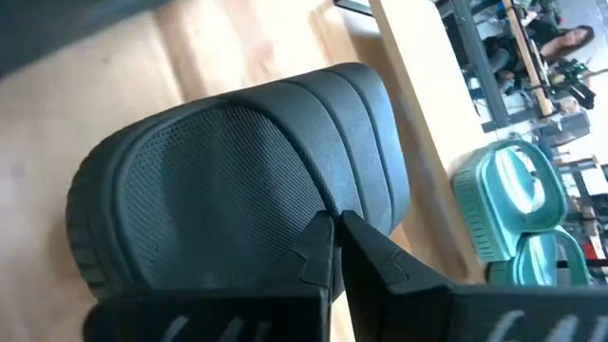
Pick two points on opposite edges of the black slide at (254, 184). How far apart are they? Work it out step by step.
Actual size ~ 13.8 cm
Edges: (68, 232), (400, 148)
Apparent size = sqrt((400 - 68)**2 + (232 - 148)**2) = 342 px
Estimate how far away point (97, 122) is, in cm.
13.3
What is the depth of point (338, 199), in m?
0.114
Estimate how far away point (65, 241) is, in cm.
11.5
